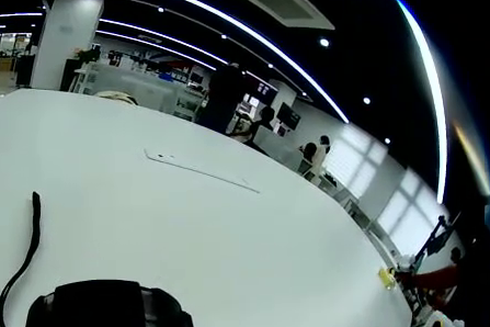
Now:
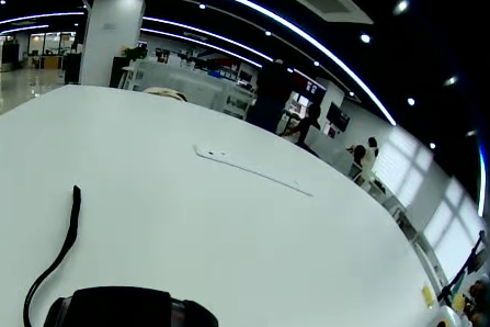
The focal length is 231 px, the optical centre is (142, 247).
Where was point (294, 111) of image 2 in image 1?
[244, 111]
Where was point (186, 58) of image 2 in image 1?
[139, 60]
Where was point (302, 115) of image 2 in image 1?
[251, 115]
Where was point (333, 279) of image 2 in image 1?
[285, 267]
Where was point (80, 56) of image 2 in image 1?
[33, 58]
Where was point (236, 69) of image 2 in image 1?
[187, 71]
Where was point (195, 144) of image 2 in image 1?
[146, 147]
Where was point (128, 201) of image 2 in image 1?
[86, 204]
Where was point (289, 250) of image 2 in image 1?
[241, 244]
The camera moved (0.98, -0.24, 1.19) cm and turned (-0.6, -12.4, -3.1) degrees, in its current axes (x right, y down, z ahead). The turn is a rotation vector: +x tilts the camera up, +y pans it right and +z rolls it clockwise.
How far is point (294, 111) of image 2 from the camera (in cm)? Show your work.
In image 1: (244, 111)
Lens distortion: too large to triangulate
Estimated depth ≈ 245.1 cm
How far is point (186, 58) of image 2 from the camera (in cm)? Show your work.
In image 1: (139, 60)
Lens distortion: too large to triangulate
Estimated depth ≈ 380.4 cm
